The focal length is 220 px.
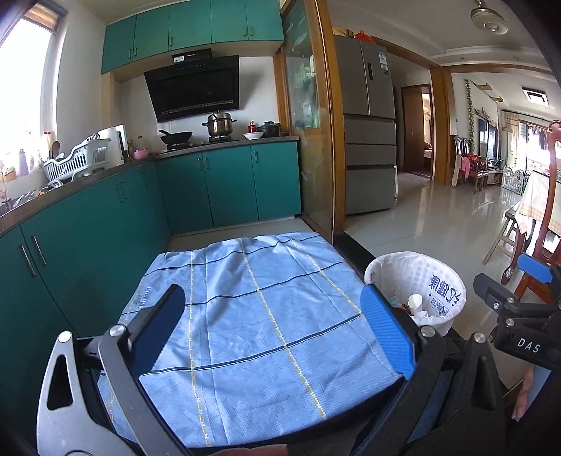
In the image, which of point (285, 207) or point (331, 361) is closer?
point (331, 361)

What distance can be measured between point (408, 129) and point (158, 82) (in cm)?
486.6

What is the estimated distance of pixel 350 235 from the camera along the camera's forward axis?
169.5cm

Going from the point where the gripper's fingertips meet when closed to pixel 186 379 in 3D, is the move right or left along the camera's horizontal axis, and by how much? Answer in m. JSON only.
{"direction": "left", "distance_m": 0.131}

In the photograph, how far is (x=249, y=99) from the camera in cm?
204.7

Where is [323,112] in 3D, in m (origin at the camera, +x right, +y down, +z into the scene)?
(0.351, -0.779, 1.306)

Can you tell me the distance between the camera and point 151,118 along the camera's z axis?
1.833 metres

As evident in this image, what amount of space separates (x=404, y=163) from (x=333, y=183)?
396.6 cm

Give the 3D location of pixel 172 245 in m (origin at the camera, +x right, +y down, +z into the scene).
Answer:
(-0.873, 0.172, 1.739)

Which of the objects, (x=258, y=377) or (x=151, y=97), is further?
(x=151, y=97)

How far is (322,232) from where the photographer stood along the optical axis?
5.561 feet

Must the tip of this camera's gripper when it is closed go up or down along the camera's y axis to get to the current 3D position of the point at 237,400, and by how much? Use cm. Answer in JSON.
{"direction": "down", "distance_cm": 20.5}

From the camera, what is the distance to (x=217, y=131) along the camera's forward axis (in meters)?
1.832

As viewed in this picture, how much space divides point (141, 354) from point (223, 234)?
6.135ft

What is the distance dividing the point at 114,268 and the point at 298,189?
1.644m

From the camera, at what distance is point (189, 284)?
0.485 metres

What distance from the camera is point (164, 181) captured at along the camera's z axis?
1.677m

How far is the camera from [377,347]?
28.1 cm

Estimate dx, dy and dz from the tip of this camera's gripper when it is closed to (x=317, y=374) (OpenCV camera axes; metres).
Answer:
(0.067, 0.182, 0.123)

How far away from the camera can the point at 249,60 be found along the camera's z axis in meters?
1.870

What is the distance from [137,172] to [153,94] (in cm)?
100.9

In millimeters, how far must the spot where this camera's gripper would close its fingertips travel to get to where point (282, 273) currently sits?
381

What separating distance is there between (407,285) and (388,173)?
177.0 centimetres

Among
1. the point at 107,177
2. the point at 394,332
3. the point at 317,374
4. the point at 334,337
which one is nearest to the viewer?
the point at 394,332

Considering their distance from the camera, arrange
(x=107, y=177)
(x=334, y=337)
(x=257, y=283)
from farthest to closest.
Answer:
(x=107, y=177) → (x=257, y=283) → (x=334, y=337)

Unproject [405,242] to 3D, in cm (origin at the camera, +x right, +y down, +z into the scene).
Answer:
(108.3, 13.5, 150.8)

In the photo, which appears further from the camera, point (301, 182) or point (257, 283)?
point (301, 182)
